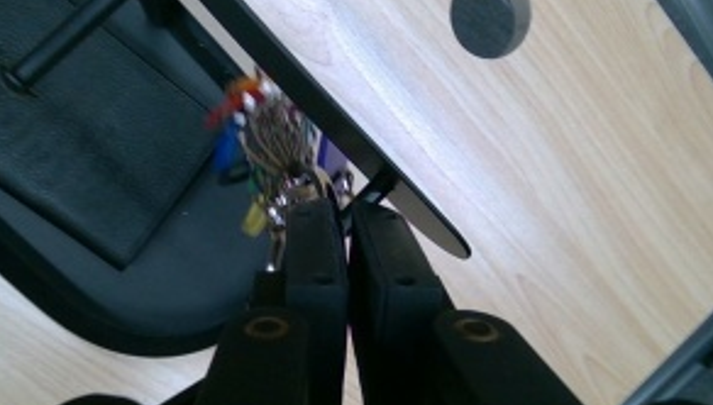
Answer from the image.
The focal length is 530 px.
Depth estimate for the round grey disc at column 492, row 15, please. In mm, please. Just the number. 322
Tell which is farther away: point column 496, row 354 or point column 362, row 152. point column 362, row 152
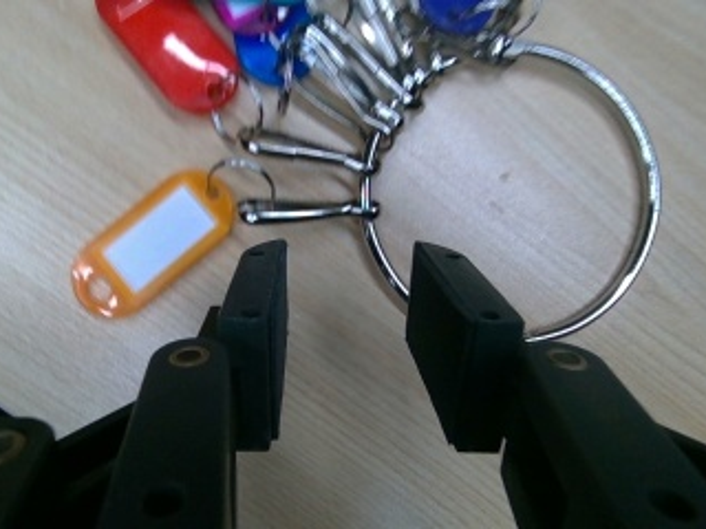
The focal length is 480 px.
Depth estimate for the red tag at column 170, row 51, please. In mm, please. Just the number. 121
Tell which is farther away: point column 590, row 371 or point column 384, row 199. point column 384, row 199
